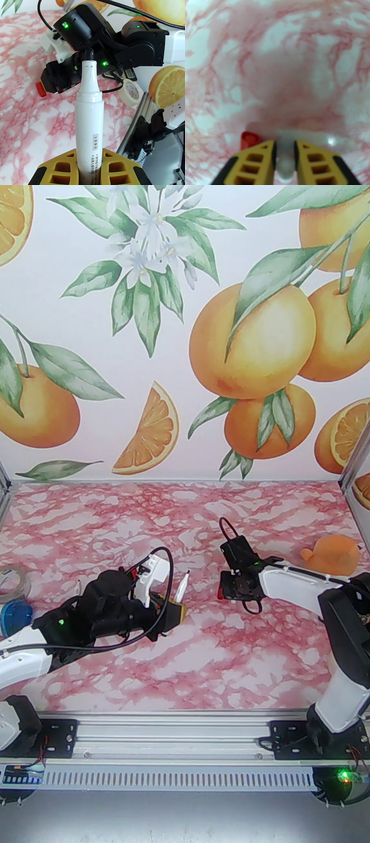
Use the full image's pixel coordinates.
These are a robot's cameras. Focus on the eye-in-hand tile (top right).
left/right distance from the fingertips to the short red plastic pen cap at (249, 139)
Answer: 3.2 cm to the left
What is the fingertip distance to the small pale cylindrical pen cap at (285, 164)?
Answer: about 2.4 cm
